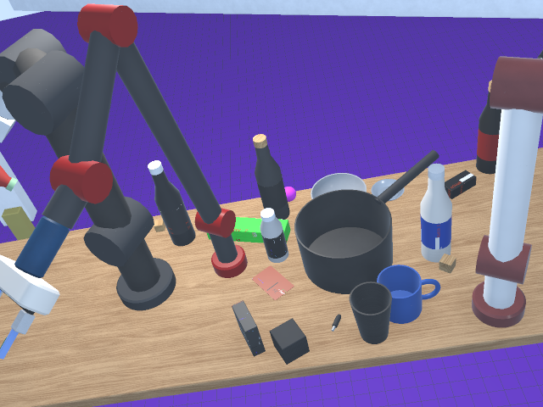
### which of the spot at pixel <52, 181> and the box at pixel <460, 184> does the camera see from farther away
The box at pixel <460, 184>

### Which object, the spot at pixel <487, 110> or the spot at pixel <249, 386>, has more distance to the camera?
The spot at pixel <249, 386>

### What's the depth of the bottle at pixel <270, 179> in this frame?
About 1.31 m

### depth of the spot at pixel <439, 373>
About 2.02 m

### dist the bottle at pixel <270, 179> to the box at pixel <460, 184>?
About 0.44 m

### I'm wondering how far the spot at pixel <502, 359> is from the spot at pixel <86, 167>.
About 1.71 m

